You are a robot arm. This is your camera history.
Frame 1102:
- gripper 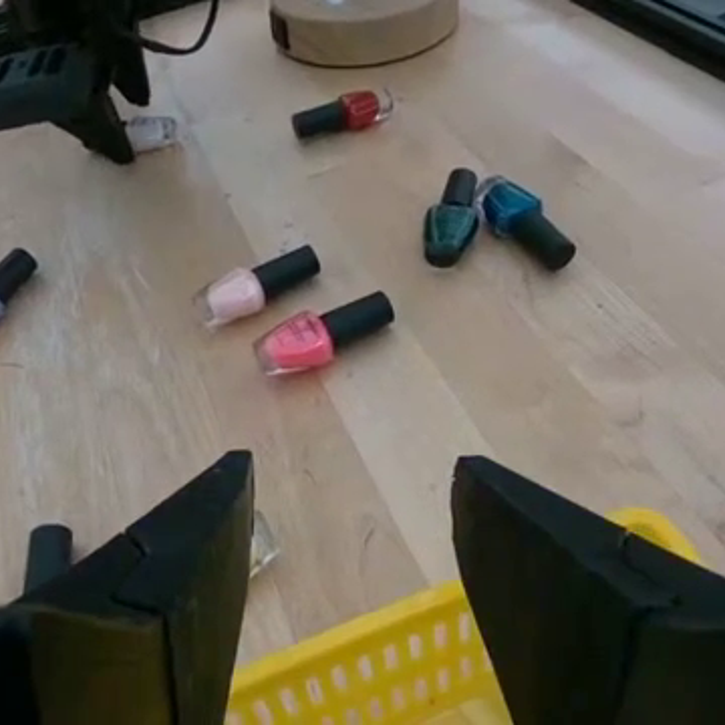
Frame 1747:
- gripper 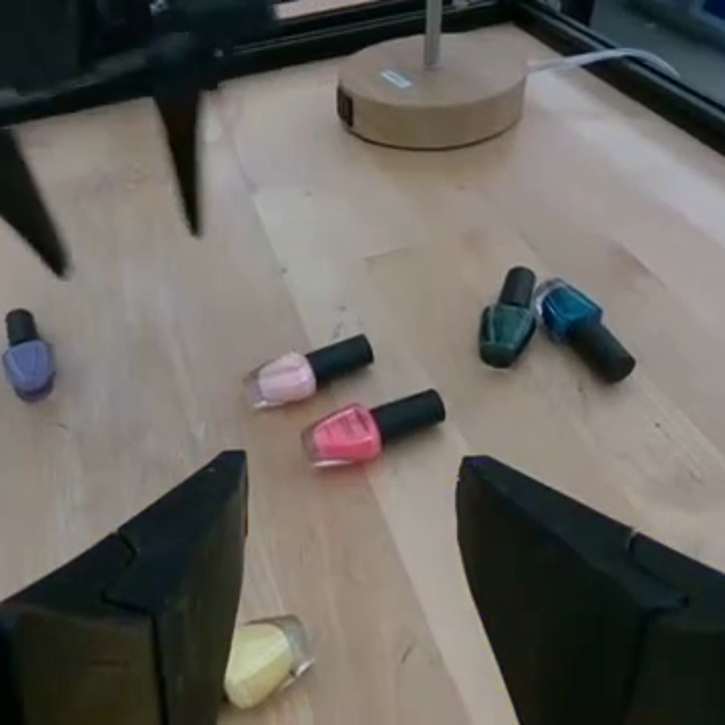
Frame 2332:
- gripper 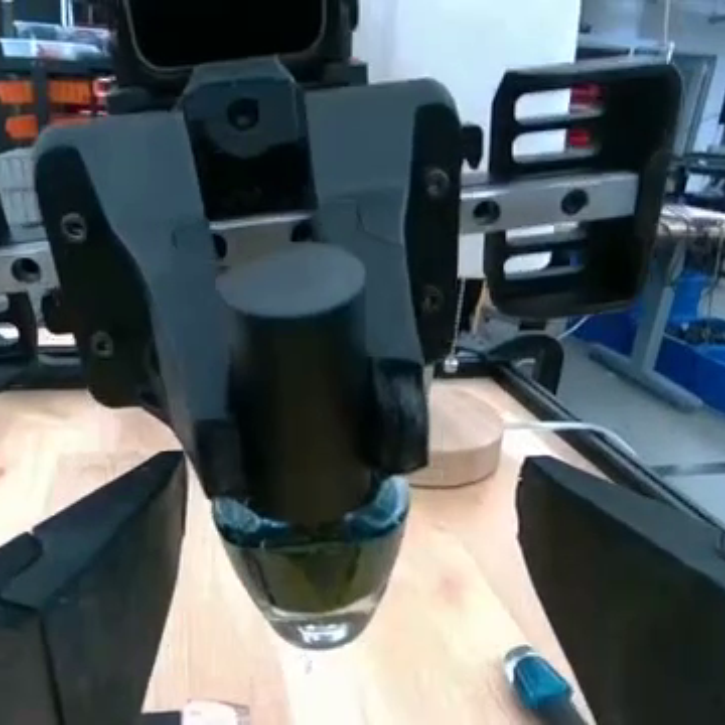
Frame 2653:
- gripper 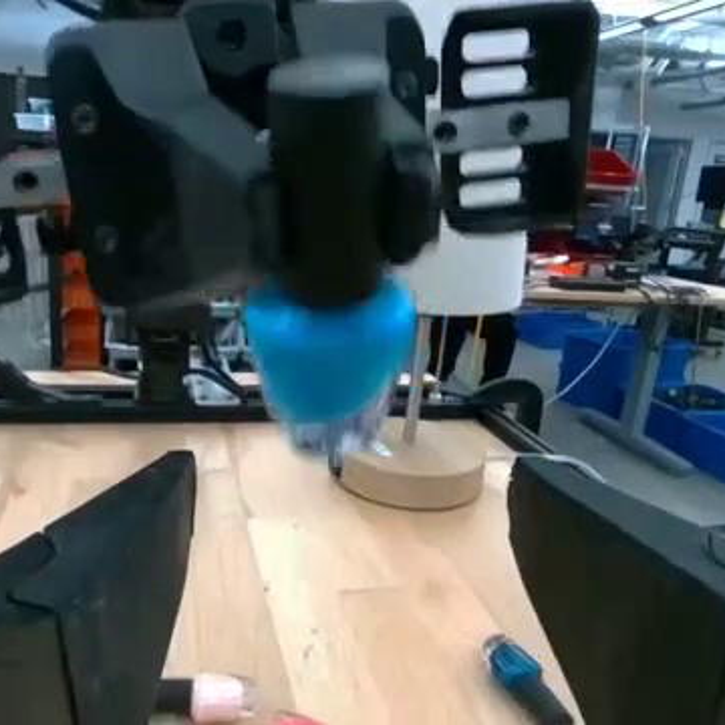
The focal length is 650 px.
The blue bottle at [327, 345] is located 2.8 centimeters from the end effector's fingertips.
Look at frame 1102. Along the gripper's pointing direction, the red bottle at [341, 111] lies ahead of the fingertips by 33.1 centimeters.
